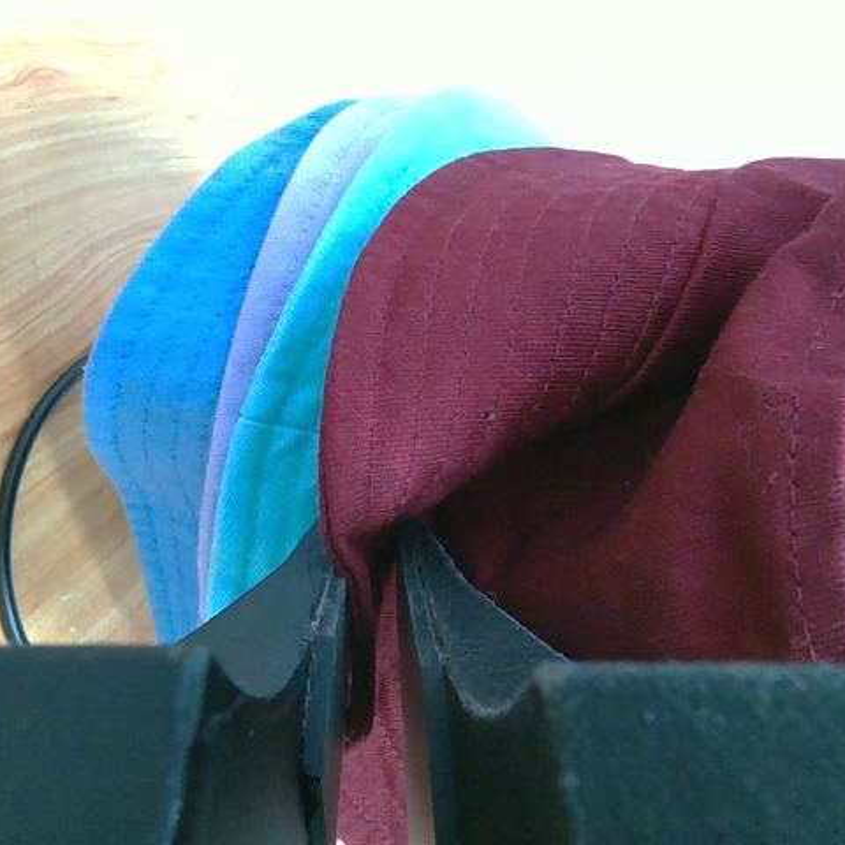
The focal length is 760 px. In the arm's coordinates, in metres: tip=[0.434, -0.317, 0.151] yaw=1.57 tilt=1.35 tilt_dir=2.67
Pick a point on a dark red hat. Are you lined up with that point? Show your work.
Dark red hat: pixel (720, 391)
Going straight down, the gripper lands at: (375, 524)
Gap right in the picture ≈ -0.011 m (measured parallel to the ground, though from here the point appears right of the landing spot)
Gap up in the picture ≈ 0.019 m
Picture right, in the arm's axes = (cos(yaw), sin(yaw)) = (cos(1.57), sin(1.57)) = (0.001, 1.000)
Picture up, in the arm's axes = (-sin(yaw), cos(yaw)) = (-1.000, 0.001)
Move = gap right × picture right + gap up × picture up = -0.011 × (0.001, 1.000) + 0.019 × (-1.000, 0.001) = (-0.019, -0.011) m
New position = tip + move = (0.434, -0.317) + (-0.019, -0.011) = (0.415, -0.328) m
Length of the move = √((-0.019)² + (-0.011)²) = 0.022 m
Lined up (within 0.02 m)? 0.022 ≥ 0.02, so no
